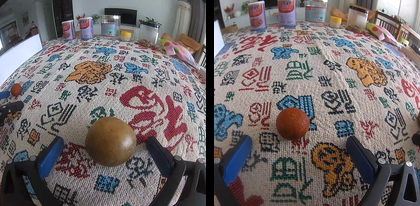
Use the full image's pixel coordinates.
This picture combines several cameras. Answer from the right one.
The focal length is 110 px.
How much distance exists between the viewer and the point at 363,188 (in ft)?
0.279

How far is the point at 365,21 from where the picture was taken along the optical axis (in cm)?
36.2

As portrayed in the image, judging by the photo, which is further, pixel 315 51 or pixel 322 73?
pixel 315 51

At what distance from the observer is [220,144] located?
3.45 inches

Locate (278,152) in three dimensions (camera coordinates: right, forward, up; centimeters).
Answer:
(-3.7, 9.9, -4.9)

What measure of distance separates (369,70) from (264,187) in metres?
0.249

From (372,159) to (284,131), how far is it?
0.078m

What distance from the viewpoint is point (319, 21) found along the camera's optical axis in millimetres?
350

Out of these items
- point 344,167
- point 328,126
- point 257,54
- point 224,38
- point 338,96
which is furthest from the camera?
point 224,38

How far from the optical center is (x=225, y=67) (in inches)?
6.67

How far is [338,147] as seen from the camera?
0.111 m

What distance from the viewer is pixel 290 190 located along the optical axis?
0.256 feet

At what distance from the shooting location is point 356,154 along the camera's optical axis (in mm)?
89

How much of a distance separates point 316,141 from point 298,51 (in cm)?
18.7

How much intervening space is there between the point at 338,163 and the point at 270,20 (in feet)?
9.181

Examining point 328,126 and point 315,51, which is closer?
point 328,126

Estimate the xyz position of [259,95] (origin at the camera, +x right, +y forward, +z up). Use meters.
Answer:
(-0.077, 0.138, 0.010)

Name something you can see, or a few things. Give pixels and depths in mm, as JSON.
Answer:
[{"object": "rough orange fruit", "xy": [292, 123], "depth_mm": 93}]
